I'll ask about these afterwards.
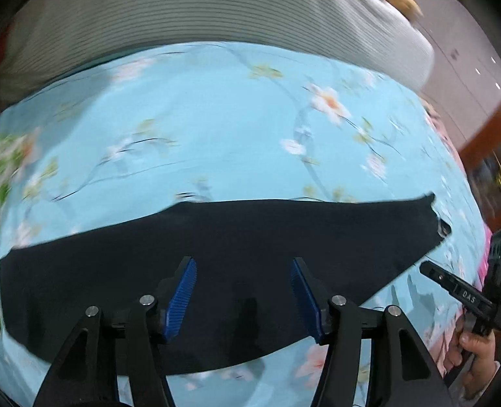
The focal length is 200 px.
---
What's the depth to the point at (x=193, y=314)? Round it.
It's 15 centimeters away.

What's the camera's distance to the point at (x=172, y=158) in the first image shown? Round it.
Maybe 23 centimeters.

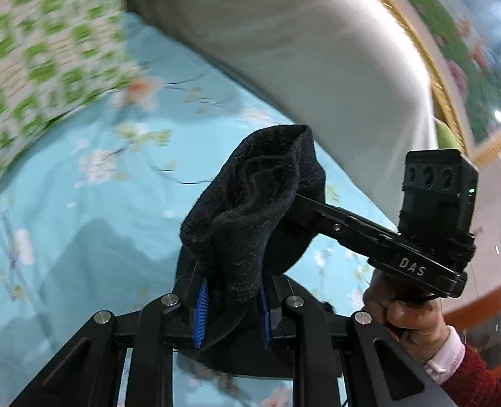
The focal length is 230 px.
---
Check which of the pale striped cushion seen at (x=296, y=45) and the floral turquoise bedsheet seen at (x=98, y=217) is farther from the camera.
The more distant is the pale striped cushion.

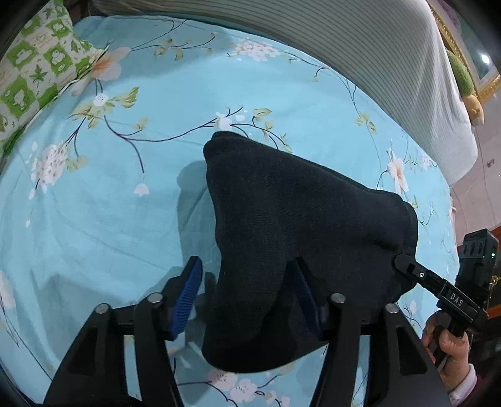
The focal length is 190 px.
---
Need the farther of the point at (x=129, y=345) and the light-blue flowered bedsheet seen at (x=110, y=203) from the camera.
The light-blue flowered bedsheet seen at (x=110, y=203) is farther.

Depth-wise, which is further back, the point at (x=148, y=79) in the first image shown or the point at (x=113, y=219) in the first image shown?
The point at (x=148, y=79) in the first image shown is more distant.

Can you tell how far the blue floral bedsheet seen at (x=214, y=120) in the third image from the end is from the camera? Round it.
Estimated at 27 centimeters.

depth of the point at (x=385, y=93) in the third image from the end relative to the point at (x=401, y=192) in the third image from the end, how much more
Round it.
My estimate is 14 centimeters.

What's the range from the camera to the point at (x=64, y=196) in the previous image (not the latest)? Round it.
I'd say 19 centimeters.

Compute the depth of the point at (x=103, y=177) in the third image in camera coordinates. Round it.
Approximately 13 centimeters.

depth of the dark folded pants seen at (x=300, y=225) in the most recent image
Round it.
Around 12 centimeters.

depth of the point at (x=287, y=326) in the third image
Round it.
The camera is 11 centimeters from the point at (x=287, y=326) in the third image.

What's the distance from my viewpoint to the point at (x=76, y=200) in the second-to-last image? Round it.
20 centimeters, roughly.

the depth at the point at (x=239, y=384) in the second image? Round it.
23 centimeters, roughly.

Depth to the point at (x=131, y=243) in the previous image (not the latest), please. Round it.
23 centimeters from the camera.

